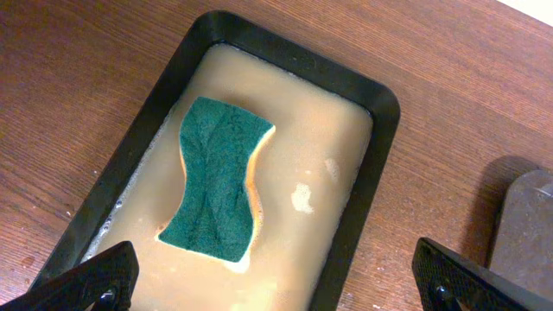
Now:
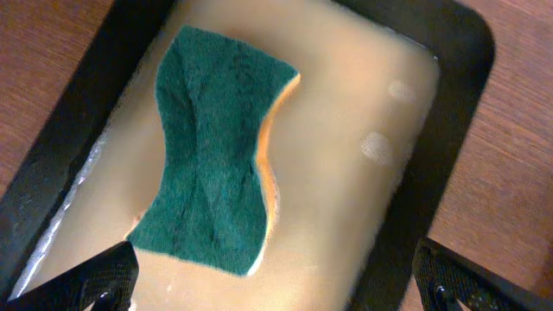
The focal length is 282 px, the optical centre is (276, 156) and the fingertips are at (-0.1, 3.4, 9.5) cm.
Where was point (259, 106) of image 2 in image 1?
[247, 148]
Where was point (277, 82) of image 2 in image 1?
[259, 132]
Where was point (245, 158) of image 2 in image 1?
[238, 182]
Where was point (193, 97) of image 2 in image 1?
[204, 142]
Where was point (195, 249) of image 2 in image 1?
[204, 244]
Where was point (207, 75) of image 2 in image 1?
[213, 128]
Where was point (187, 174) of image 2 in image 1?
[199, 193]
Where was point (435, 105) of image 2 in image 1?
[370, 145]
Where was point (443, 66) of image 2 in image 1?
[374, 118]
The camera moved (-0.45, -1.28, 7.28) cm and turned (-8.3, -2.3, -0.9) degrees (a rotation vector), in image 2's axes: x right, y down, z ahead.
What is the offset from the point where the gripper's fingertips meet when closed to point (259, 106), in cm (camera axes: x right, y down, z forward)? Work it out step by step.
In image 1: (247, 148)
Lens distortion: small
Corrected for the turn = (247, 148) rotated by (8.3, 2.3, 0.9) degrees = (259, 106)
Parallax in x = 259 − 259 = 0 px, too small to triangulate
Depth by eye ≈ 14.4 cm
Right of the camera = (x − centre x) × depth / focal length = (259 − 276) × 14.4 / 282 = -0.9 cm
Down from the camera = (y − centre y) × depth / focal length = (106 − 156) × 14.4 / 282 = -2.6 cm
From the fingertips = (right, down, depth) − fingertips = (-0.9, -2.6, 14.4) − (-0.1, 3.4, 9.5) = (-0.8, -6.0, 4.9) cm
Between the fingers? no
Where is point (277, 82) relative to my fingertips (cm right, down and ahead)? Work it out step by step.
In image 1: (259, 132)
Lens distortion: small
Corrected for the turn = (259, 132) rotated by (8.3, 2.3, 0.9) degrees = (271, 90)
Parallax in y = 90 − 82 = 8 px, too small to triangulate
Depth by eye ≈ 14.6 cm
Right of the camera = (x − centre x) × depth / focal length = (277 − 276) × 14.6 / 282 = 0.1 cm
Down from the camera = (y − centre y) × depth / focal length = (82 − 156) × 14.6 / 282 = -3.8 cm
From the fingertips = (right, down, depth) − fingertips = (0.1, -3.8, 14.6) − (-0.1, 3.4, 9.5) = (0.2, -7.2, 5.1) cm
Between the fingers? no
